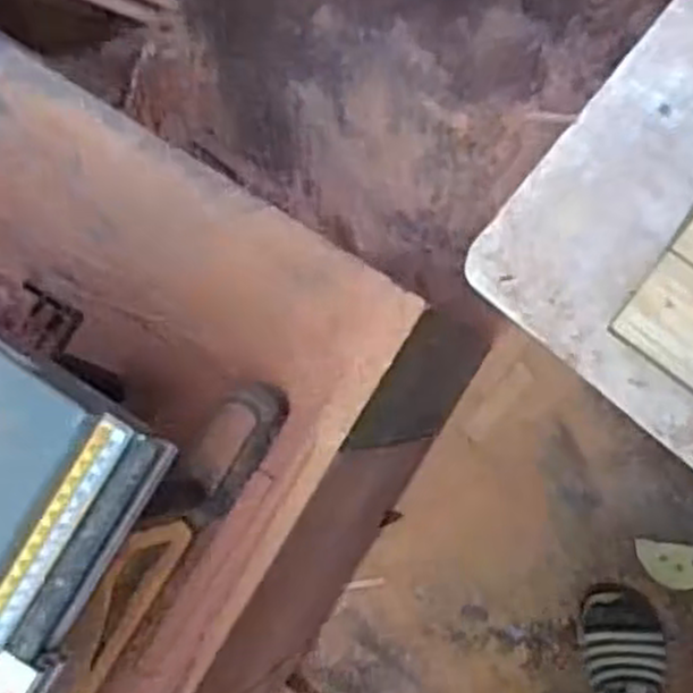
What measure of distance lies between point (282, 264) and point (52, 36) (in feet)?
3.230

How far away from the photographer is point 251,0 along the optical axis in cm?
146.3

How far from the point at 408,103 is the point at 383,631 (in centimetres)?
80.5

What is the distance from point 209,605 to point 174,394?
0.185 metres

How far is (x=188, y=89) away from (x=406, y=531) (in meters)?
0.776

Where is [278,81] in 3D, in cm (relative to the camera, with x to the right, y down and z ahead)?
(-9.8, -42.0, 143.7)

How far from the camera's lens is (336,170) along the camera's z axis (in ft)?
4.592

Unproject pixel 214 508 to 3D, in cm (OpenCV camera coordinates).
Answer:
(-10.3, 13.4, 76.1)

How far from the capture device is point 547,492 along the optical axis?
1.290 meters

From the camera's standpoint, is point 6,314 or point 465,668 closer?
point 6,314

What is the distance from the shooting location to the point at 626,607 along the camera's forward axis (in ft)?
4.047

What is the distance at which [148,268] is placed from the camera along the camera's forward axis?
0.829 metres

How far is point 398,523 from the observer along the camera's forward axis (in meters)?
1.335

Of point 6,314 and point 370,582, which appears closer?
point 6,314

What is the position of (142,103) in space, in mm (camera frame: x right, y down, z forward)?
(-312, -386, 1482)

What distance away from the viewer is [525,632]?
4.196ft

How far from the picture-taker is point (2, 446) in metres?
0.473

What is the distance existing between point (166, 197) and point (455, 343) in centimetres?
61.1

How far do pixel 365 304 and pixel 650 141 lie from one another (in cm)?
33.8

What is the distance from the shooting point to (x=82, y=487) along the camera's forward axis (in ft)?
1.578
